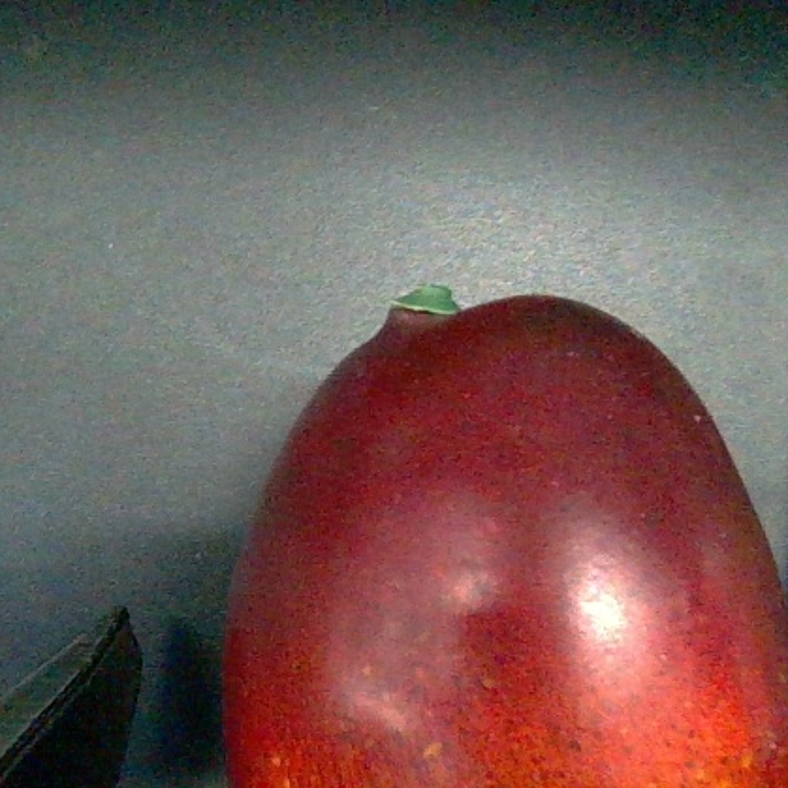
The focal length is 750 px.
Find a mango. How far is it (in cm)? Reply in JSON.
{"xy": [521, 640], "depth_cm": 6.5}
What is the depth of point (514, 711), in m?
0.064
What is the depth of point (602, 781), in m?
0.062
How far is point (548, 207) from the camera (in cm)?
12.2
